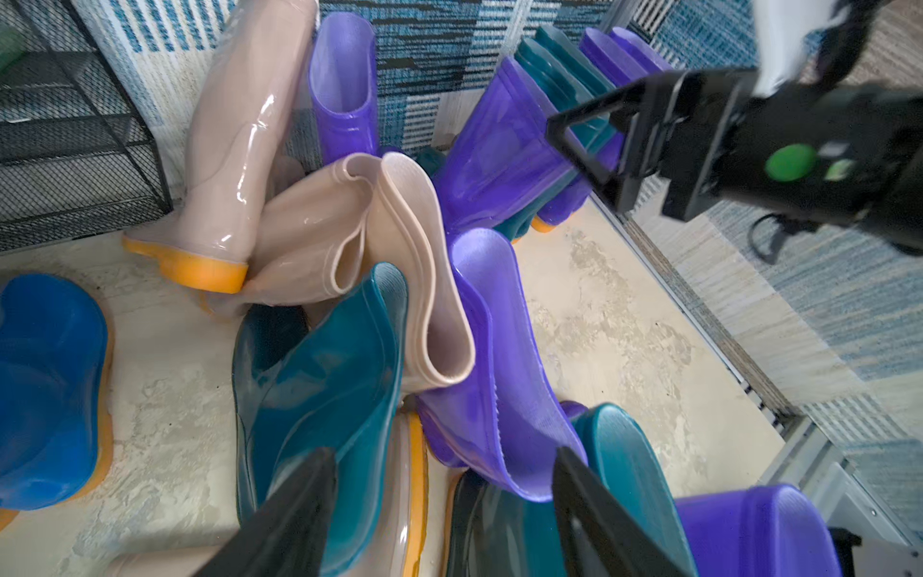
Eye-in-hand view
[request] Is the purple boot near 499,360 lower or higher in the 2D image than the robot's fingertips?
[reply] higher
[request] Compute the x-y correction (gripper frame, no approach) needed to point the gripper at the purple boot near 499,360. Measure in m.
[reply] 0.033 m to the right, then 0.045 m down
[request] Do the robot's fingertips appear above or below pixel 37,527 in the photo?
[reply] above
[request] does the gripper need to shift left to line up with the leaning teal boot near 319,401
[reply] yes
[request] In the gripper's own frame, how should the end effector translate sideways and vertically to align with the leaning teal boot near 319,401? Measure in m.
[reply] 0.099 m to the left, then 0.106 m down
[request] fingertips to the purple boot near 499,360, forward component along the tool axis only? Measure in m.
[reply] 0.096 m
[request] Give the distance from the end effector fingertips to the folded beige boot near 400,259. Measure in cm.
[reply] 16.8 cm
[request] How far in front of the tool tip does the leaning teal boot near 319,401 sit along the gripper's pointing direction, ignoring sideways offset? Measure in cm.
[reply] 12.4 cm
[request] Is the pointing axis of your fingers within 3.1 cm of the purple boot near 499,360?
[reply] no
